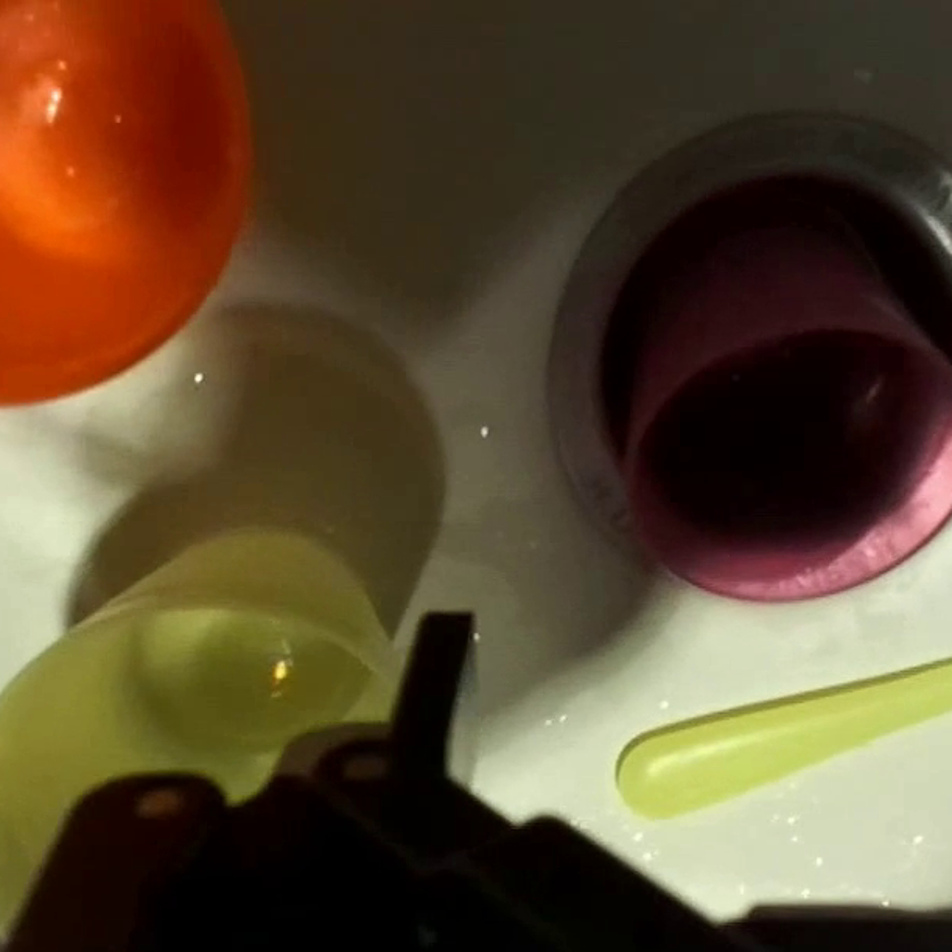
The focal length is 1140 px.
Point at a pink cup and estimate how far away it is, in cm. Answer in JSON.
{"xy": [800, 427], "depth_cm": 28.1}
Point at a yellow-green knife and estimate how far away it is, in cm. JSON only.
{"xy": [703, 761], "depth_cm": 28.6}
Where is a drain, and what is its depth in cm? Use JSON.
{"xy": [836, 157], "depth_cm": 25.2}
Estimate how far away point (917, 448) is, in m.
0.278
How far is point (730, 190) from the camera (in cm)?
25.3
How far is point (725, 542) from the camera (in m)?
0.274
